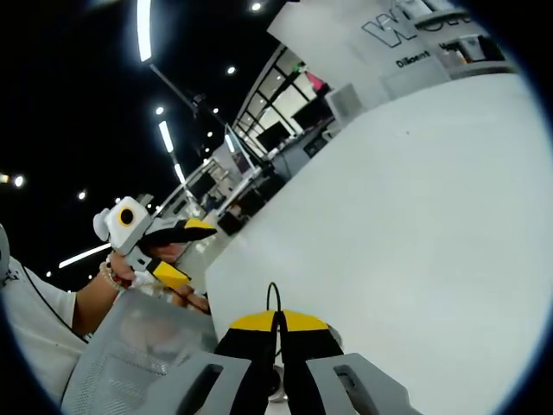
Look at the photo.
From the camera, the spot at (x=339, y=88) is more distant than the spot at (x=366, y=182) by 92.8 centimeters.
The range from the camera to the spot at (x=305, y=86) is 260.4 centimeters.
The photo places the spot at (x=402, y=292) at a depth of 12.7 centimeters.
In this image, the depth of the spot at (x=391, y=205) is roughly 21.9 centimeters.
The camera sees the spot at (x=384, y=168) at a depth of 30.1 centimeters.
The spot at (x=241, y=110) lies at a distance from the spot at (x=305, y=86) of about 186.4 centimeters.
